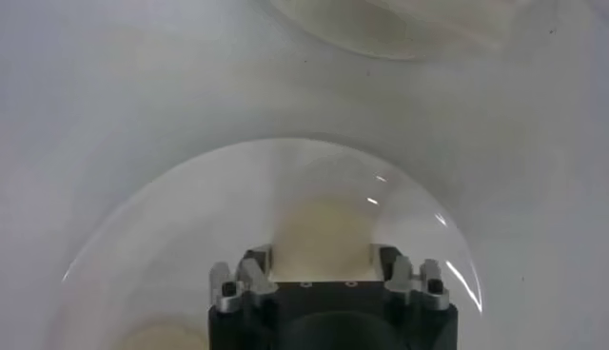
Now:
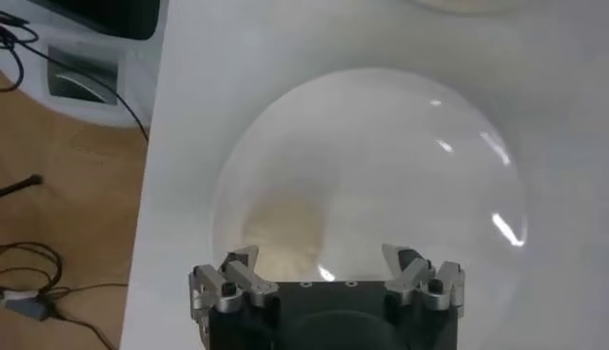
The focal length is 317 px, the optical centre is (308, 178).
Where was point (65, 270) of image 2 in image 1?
out of view
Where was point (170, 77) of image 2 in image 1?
out of view
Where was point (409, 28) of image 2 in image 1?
[325, 75]
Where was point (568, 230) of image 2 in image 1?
[537, 323]
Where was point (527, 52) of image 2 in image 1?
[474, 104]
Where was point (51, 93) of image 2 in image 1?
out of view
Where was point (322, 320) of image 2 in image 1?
on the gripper
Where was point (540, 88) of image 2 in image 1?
[492, 149]
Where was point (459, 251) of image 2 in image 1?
out of view
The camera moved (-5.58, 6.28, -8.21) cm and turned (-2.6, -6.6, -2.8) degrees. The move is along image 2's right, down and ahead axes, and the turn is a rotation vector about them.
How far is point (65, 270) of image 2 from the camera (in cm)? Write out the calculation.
In image 1: out of view, so can't triangulate
Depth ≈ 103.6 cm
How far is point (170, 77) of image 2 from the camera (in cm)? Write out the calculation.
In image 1: out of view, so can't triangulate
Depth ≈ 30.3 cm
